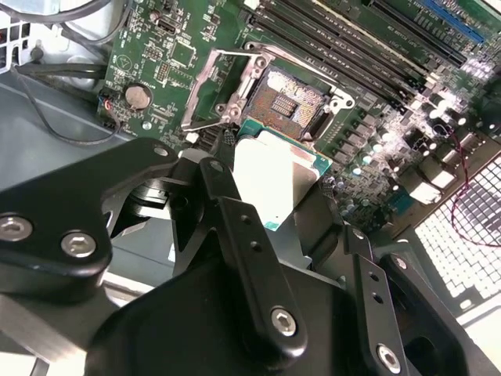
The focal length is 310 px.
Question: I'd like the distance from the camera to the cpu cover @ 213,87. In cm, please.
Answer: 25.8 centimeters, roughly.

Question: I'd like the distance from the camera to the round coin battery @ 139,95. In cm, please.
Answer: That's 25.8 centimeters.

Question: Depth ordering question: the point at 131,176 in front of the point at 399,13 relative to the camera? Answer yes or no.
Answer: Yes.

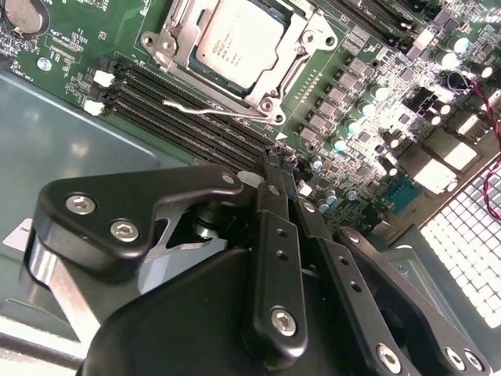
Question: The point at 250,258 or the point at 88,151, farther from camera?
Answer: Farther: the point at 88,151

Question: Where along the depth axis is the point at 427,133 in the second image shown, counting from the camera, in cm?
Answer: 21.3 centimeters, roughly.

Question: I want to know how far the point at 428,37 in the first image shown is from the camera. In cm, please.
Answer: Looks like 22.2 centimeters.

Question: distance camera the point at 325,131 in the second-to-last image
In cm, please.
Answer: I'd say 27.7 centimeters.

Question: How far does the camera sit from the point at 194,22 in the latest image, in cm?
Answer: Maybe 17.5 centimeters.

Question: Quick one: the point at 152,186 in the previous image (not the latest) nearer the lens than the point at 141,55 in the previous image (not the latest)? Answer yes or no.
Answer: Yes.

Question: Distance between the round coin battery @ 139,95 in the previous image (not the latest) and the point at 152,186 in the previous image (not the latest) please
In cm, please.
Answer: They're about 17.9 centimeters apart.

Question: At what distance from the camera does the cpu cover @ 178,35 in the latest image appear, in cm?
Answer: I'd say 18.0 centimeters.

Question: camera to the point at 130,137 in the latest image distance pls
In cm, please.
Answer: 21.5 centimeters.

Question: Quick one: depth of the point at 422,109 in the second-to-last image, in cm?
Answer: Looks like 26.3 centimeters.

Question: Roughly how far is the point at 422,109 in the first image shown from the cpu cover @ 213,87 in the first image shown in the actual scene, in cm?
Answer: It comes to 17.9 centimeters.

